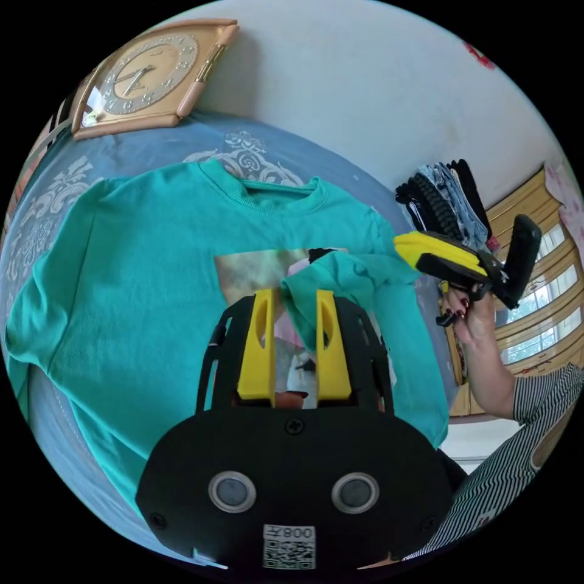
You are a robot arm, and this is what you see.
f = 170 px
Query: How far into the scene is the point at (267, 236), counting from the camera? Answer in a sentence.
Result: The point at (267, 236) lies at roughly 24.2 cm from the camera.
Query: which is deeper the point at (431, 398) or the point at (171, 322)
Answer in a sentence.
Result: From the camera's viewpoint, the farther of the point at (431, 398) and the point at (171, 322) is the point at (431, 398).
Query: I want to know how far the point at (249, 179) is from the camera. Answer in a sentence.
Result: The distance from the camera to the point at (249, 179) is 27.8 cm.
